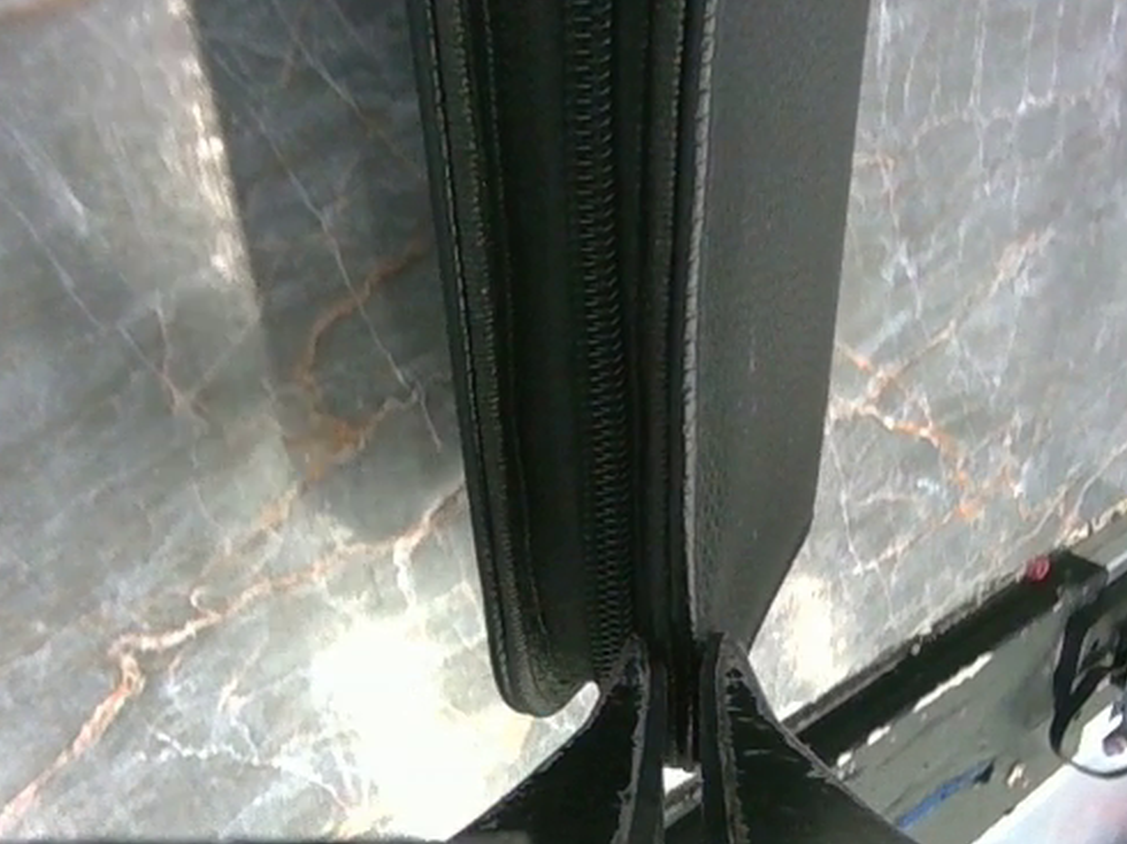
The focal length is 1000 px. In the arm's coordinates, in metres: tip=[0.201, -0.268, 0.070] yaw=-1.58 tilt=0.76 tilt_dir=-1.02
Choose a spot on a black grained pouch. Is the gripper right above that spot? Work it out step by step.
Black grained pouch: pixel (638, 102)
Spot straight below the gripper: (612, 599)
Error right in the image ≈ 0.002 m
Error up in the image ≈ 0.076 m
Image right, in the arm's axes = (cos(yaw), sin(yaw)) = (cos(-1.58), sin(-1.58)) = (-0.009, -1.000)
Image up, in the arm's axes = (-sin(yaw), cos(yaw)) = (1.000, -0.009)
Move = error right × image right + error up × image up = 0.002 × (-0.009, -1.000) + 0.076 × (1.000, -0.009) = (0.076, -0.003) m
Goal = tip + move = (0.201, -0.268) + (0.076, -0.003) = (0.277, -0.271) m
Length of the move = √(0.076² + (-0.003)²) = 0.076 m
Lined up (within 0.02 m)? 0.076 ≥ 0.02, so no
